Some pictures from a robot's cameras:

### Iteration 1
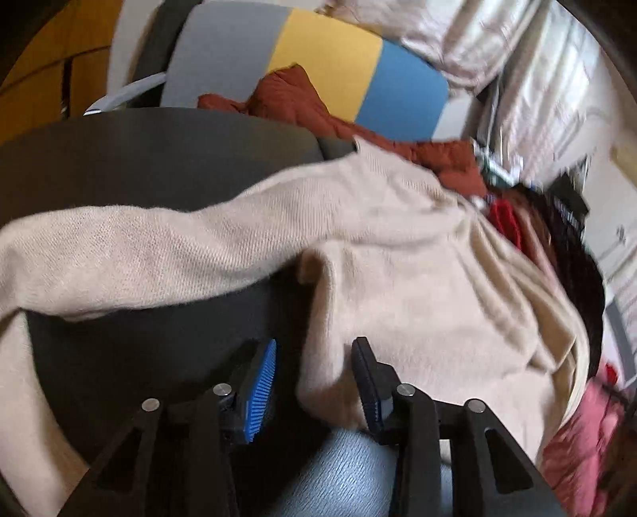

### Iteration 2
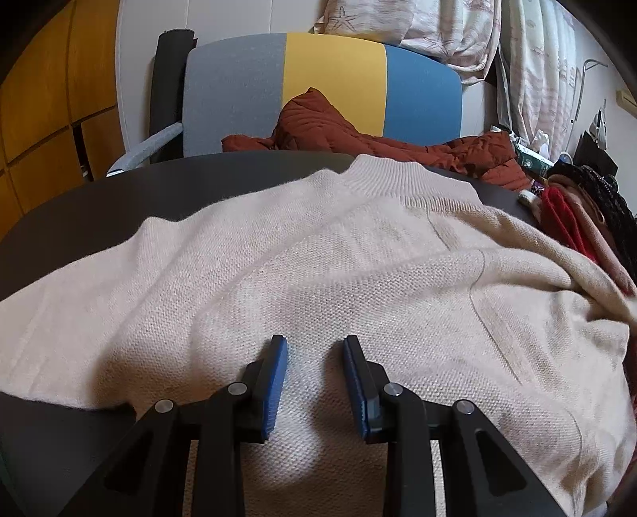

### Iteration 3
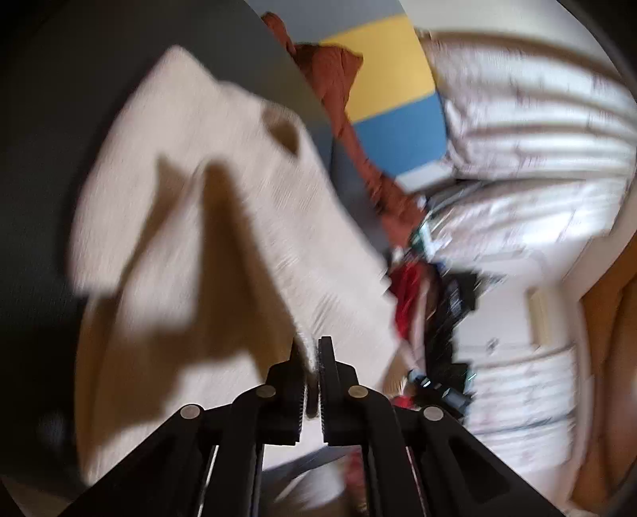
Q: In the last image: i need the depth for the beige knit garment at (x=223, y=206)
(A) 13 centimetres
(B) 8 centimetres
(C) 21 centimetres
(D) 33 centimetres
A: (A)
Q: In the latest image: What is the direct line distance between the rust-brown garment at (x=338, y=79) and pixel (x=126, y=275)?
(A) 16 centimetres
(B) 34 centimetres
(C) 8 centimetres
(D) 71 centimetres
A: (D)
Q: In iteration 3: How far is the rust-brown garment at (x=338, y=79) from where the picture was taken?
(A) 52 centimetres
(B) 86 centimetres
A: (A)
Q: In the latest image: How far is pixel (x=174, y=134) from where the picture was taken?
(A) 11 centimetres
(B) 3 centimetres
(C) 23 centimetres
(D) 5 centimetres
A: (A)
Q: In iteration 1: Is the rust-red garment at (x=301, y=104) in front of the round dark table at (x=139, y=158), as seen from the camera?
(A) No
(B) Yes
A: (A)
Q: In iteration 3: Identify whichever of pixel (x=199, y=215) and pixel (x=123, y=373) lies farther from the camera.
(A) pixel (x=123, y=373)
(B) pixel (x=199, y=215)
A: (B)
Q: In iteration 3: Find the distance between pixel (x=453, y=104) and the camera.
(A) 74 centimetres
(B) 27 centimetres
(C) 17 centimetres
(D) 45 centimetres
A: (A)
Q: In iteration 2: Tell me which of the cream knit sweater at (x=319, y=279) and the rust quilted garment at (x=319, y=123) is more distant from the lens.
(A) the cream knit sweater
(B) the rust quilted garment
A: (B)
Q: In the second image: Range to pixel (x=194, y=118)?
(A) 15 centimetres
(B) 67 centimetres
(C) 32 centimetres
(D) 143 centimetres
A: (B)
